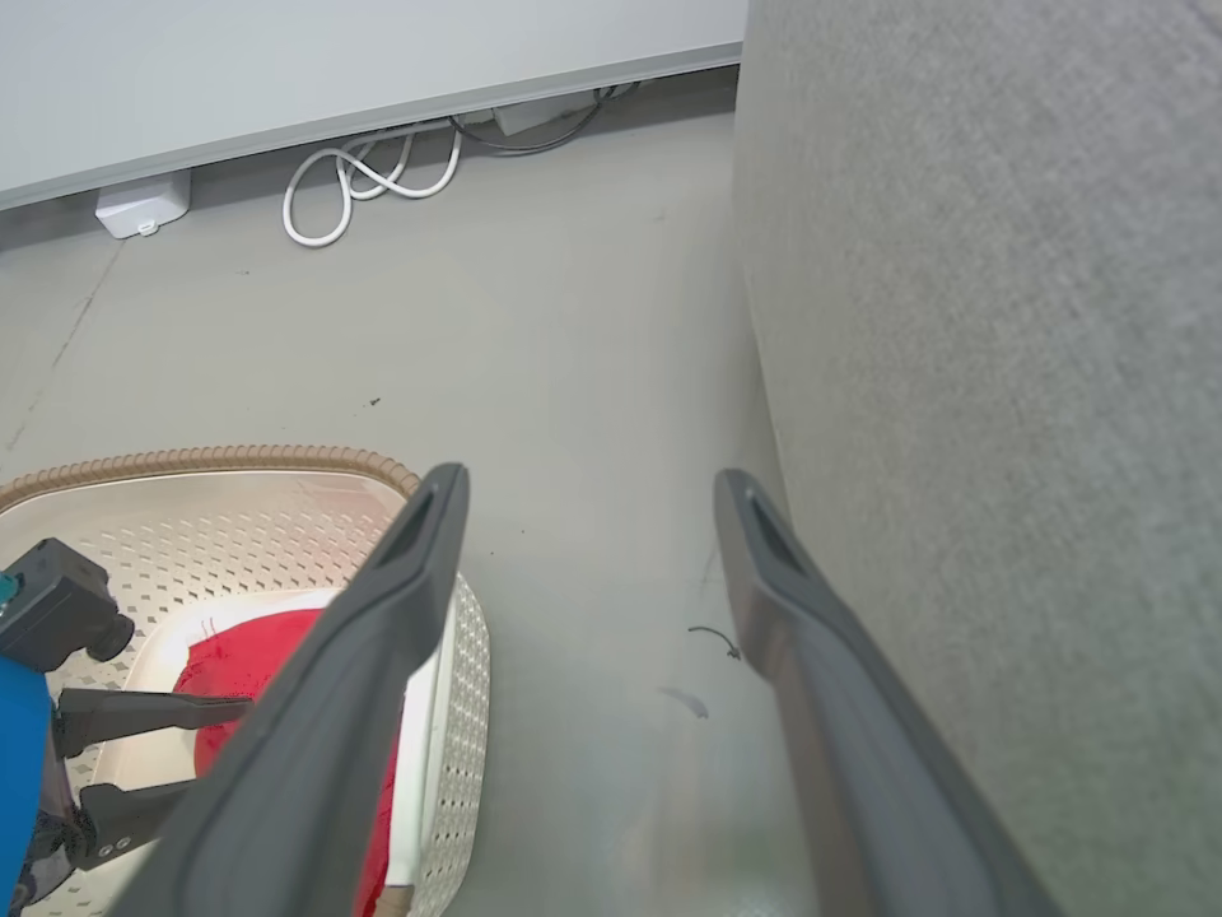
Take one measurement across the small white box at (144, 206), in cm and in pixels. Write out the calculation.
Actual size ≈ 9.9 cm
Edge pixels: (97, 217), (188, 197)
Size in pixels = √((188 - 97)² + (217 - 197)²) = 93 px
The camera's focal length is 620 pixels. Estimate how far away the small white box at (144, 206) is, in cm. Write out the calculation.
Depth = focal length × actual size / size in pixels = 620 × 9.9 / 93 = 66.0 cm
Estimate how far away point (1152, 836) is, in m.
0.083
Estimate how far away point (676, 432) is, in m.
0.462
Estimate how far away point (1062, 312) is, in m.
0.106
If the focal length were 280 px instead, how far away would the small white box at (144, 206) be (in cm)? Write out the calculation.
Depth = focal length × actual size / size in pixels = 280 × 9.9 / 93 = 29.8 cm
